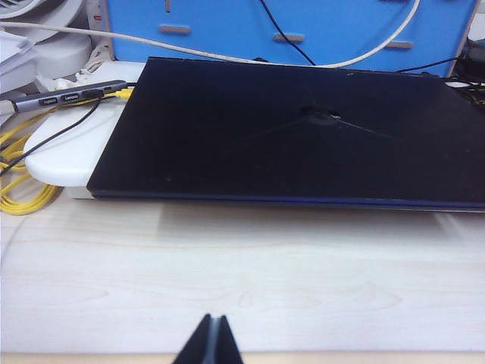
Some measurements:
From the wrist camera view, how far is the flat dark navy laptop at (x=288, y=136) from the fingertips?
Answer: I'd put it at 8.5 inches.
